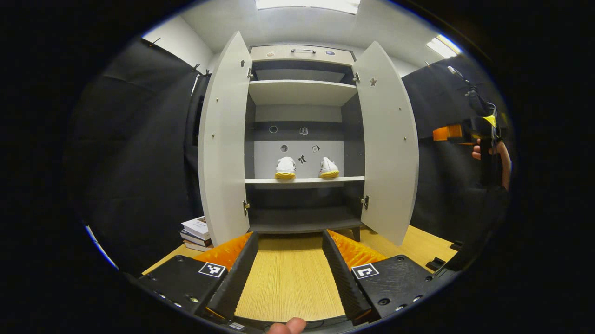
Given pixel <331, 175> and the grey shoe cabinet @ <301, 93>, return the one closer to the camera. pixel <331, 175>
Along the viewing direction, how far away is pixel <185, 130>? ~80.5 cm
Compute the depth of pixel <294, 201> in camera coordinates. ~82.7 cm
